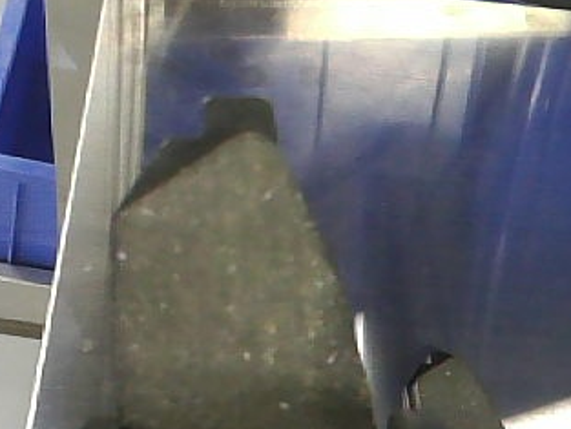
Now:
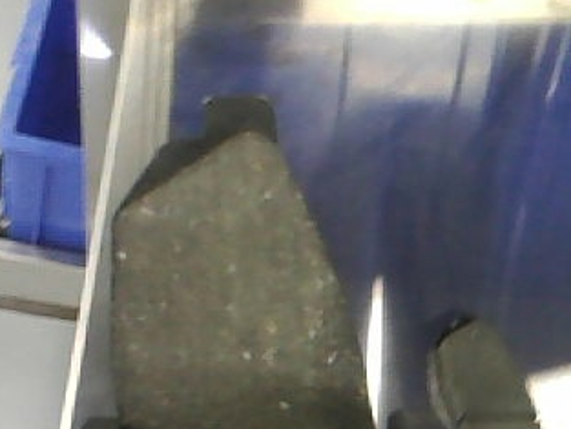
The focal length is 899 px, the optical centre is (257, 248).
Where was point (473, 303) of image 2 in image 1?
[450, 341]
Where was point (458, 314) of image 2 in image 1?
[434, 352]
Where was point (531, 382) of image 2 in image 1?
[510, 425]
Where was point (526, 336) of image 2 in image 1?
[506, 372]
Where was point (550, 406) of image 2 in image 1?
out of view
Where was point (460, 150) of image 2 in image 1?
[438, 174]
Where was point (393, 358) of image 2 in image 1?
hidden
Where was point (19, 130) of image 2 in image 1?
out of view
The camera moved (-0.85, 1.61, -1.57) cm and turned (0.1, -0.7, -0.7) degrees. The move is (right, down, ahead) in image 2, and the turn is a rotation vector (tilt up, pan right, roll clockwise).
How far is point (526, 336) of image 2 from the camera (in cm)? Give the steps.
Same point in image 1: (506, 372)
Lens distortion: small
Without the rotation = (506, 372) rotated by (-0.1, 0.7, 0.7) degrees = (516, 377)
Disparity in y = 377 - 336 = 41 px
Pixels from centre = 377 - 248 = 129 px
Depth = (focal length * move down - pixels from centre * move ahead) / disparity = (899 * 1.61 - 129 * (-1.57)) / 41 = (1447.39 - (-202.53)) / 41 = 1649.92 / 41 = 40.2 cm
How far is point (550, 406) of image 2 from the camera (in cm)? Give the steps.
Same point in image 1: out of view, so can't triangulate
Depth by eye ~ 38.2 cm
